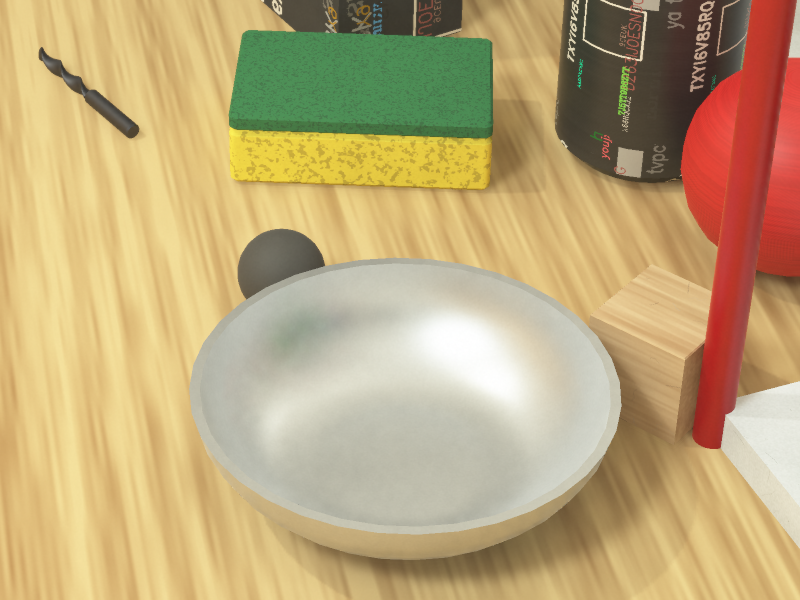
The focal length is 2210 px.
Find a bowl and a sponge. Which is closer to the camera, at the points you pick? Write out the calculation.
Bowl: at (405, 406), depth ≈ 65.9 cm
Sponge: at (362, 110), depth ≈ 74.5 cm
Comparison: 65.9 < 74.5
Answer: bowl
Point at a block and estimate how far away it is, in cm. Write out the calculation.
Pixel: (656, 349)
Edge pixels: (634, 424), (656, 266)
Size in pixels = √((656 - 634)² + (424 - 266)²) = 160 px
Actual size ≈ 4.8 cm
Distance from the camera = focal length × actual size / size in pixels = 2210 × 4.8 / 160 = 66.3 cm
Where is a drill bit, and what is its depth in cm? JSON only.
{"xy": [91, 96], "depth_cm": 79.0}
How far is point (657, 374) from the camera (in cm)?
64.4
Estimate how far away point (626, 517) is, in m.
0.629
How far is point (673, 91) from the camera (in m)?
0.735
